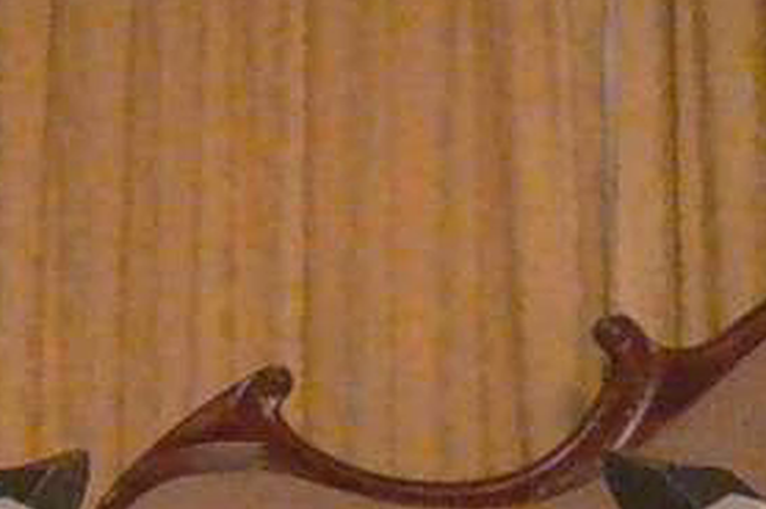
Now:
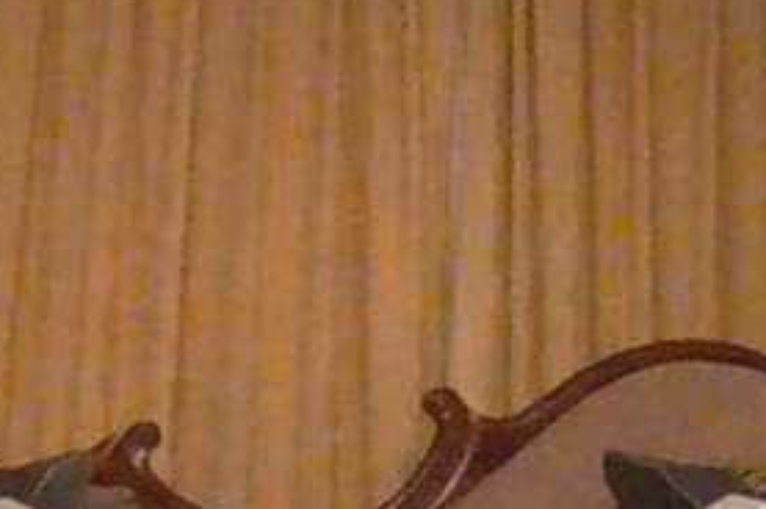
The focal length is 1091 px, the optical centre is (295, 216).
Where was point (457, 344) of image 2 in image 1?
[624, 263]
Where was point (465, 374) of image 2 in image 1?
[638, 298]
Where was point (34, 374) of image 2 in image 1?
[149, 315]
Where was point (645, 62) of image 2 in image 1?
out of view
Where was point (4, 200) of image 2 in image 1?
[105, 125]
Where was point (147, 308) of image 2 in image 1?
[269, 237]
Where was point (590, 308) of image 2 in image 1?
out of view
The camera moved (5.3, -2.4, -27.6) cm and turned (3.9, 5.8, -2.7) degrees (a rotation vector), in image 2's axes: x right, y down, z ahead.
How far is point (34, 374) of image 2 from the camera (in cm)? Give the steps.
Match in image 1: (149, 315)
Lens distortion: small
Corrected for the turn = (149, 315) rotated by (-3.9, -5.8, 2.7) degrees = (26, 383)
Parallax in y = 383 − 374 = 9 px, too small to triangulate
Estimated depth ≈ 247.0 cm
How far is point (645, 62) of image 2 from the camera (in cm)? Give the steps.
Match in image 1: out of view, so can't triangulate
Estimated depth ≈ 275.0 cm
